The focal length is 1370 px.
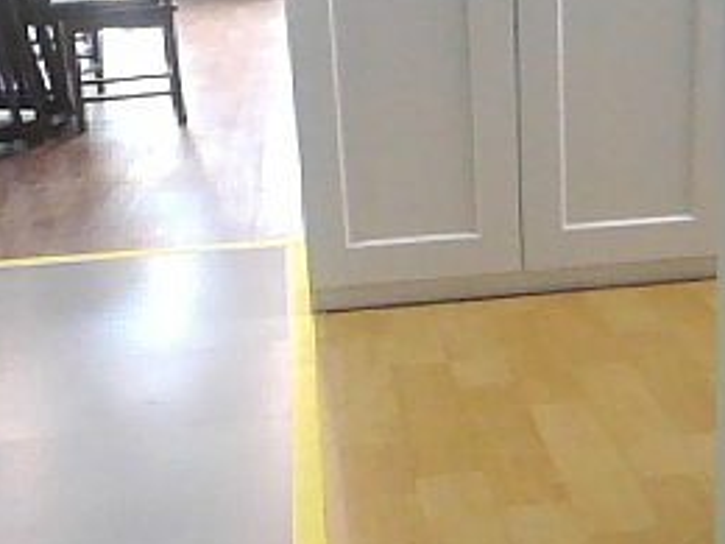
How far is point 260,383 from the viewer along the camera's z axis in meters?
2.394

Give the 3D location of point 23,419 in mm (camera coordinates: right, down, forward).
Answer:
(-579, 256, 2354)

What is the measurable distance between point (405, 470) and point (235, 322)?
0.699 m

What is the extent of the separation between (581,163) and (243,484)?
0.986 metres

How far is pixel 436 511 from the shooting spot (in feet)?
6.401

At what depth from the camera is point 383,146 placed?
2618 mm

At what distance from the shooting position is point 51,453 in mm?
2213

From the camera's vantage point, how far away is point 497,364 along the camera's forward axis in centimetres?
240.3

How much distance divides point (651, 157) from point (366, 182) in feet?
1.805

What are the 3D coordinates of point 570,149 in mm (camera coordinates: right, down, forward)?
(397, -232, 2623)

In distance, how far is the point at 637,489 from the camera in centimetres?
195.4

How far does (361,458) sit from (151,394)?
460 mm

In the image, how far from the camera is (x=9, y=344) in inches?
106.13

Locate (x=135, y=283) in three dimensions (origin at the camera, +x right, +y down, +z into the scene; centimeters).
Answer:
(-49.0, 2.8, 296.4)

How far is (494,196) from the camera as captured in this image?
264.9 cm

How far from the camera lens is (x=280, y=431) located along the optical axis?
2.207 meters
